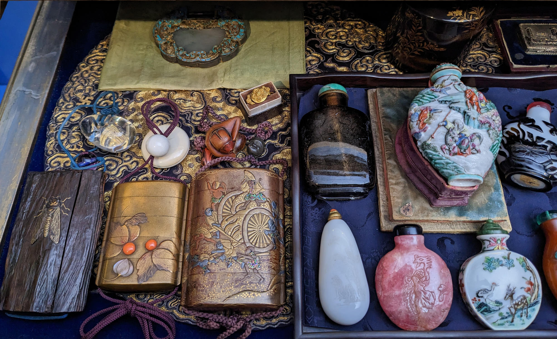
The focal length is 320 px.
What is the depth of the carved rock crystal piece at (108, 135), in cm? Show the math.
Edges: (80, 123), (134, 140)
Real span ~ 4.6 cm
Span in the image = sqrt((134 - 80)**2 + (140 - 123)**2) = 57 px
Distance = focal length * real span / span in the image = 320 * 4.6 / 57 = 25.8 cm
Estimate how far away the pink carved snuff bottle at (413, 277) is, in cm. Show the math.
Edges: (413, 224), (413, 330)
Real span ~ 6.3 cm
Span in the image = 330 - 224 = 106 px
Distance = focal length * real span / span in the image = 320 * 6.3 / 106 = 19.0 cm
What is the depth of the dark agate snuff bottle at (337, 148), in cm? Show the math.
Edges: (330, 83), (342, 200)
Real span ~ 8.0 cm
Span in the image = sqrt((342 - 330)**2 + (200 - 83)**2) = 118 px
Distance = focal length * real span / span in the image = 320 * 8.0 / 118 = 21.7 cm
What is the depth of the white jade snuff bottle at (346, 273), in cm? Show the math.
Edges: (336, 209), (343, 324)
Real span ~ 7.0 cm
Span in the image = sqrt((343 - 336)**2 + (324 - 209)**2) = 115 px
Distance = focal length * real span / span in the image = 320 * 7.0 / 115 = 19.5 cm
